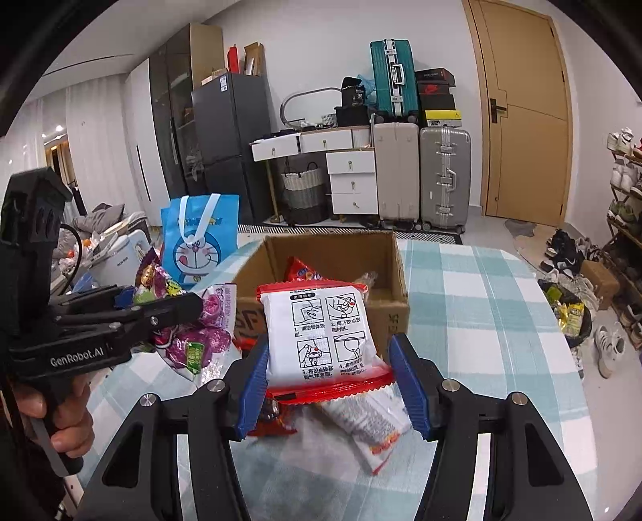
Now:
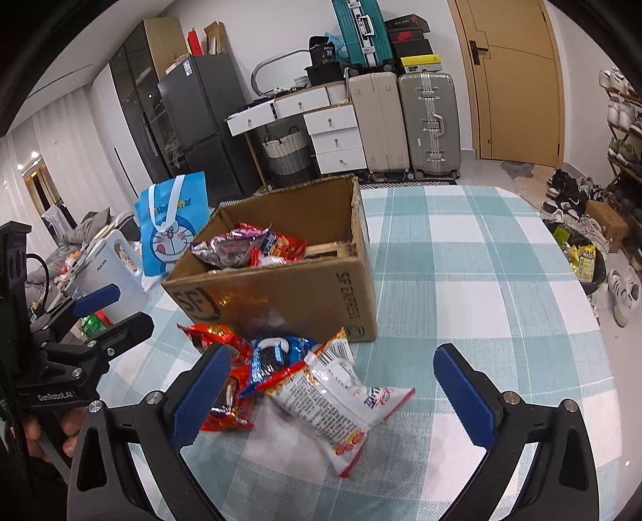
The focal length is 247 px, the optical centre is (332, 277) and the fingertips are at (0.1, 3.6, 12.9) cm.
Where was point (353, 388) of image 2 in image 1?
[396, 399]
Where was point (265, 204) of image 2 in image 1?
[312, 243]
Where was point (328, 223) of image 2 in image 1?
[371, 271]
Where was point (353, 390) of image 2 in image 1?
[395, 400]
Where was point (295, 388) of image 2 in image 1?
[346, 398]
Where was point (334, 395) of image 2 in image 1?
[380, 403]
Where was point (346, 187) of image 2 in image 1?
[388, 243]
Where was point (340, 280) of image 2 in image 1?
[390, 319]
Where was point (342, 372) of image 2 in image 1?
[387, 386]
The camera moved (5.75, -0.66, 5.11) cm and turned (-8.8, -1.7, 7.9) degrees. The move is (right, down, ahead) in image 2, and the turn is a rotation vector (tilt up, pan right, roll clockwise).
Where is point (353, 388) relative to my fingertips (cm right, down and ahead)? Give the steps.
Match in image 1: (396, 399)
Lens distortion: too large to triangulate
Estimated depth ≈ 14.9 cm
Right of the camera ≈ 1.4 cm
Down from the camera ≈ 7.2 cm
From the fingertips = (right, down, depth) - fingertips = (1.4, 7.2, 14.9) - (0.1, 3.6, 12.9) = (1.3, 3.6, 2.0) cm
If I closed now, would that point be between the fingertips? no
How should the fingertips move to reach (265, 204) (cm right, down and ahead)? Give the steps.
Match in image 1: (312, 243)
Lens distortion: too large to triangulate
Estimated depth ≈ 31.4 cm
Right of the camera ≈ -9.1 cm
Down from the camera ≈ -9.9 cm
From the fingertips = (right, down, depth) - fingertips = (-9.1, -9.9, 31.4) - (0.1, 3.6, 12.9) = (-9.2, -13.5, 18.5) cm
If I closed now, would that point be between the fingertips? no
